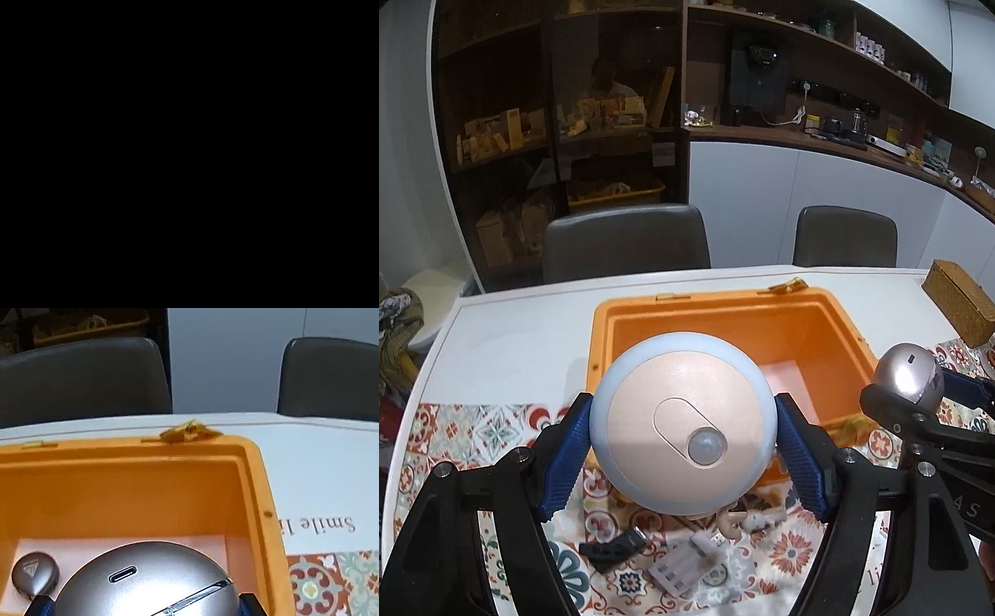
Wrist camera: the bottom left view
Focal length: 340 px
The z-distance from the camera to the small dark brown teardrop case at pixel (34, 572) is 0.322 meters.
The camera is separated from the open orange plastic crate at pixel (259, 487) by 0.271 meters.
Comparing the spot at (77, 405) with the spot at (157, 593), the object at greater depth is the spot at (77, 405).
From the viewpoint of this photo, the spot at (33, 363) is 0.599 meters away.
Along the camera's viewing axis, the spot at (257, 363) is 0.974 meters out.
